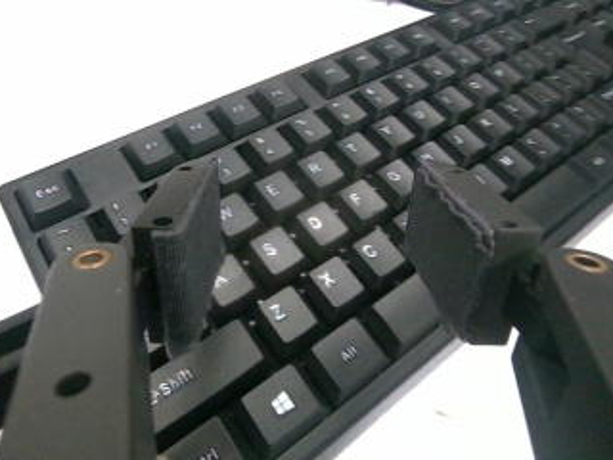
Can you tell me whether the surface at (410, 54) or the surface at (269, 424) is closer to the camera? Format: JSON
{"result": "surface at (269, 424)"}
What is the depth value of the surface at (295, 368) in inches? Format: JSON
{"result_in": 4.6}
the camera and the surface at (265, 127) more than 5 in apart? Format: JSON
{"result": true}
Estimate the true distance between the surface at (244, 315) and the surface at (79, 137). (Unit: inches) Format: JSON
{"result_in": 4.4}
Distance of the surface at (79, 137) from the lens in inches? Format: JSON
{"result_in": 6.8}
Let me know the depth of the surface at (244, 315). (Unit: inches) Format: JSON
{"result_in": 5.0}
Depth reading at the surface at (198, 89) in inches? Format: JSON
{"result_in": 7.8}
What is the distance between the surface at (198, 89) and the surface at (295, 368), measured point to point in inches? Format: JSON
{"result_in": 5.7}
